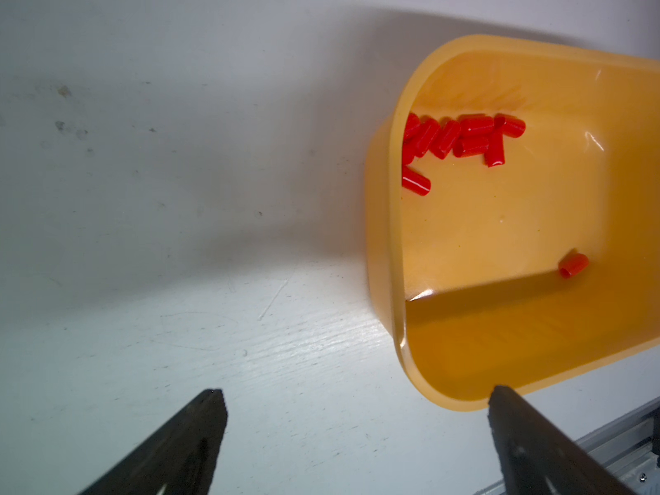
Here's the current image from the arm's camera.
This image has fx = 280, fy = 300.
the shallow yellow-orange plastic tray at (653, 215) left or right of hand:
Right
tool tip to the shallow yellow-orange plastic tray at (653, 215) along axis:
0.137 m
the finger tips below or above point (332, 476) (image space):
Above
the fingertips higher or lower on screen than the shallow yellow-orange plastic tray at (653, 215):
Lower
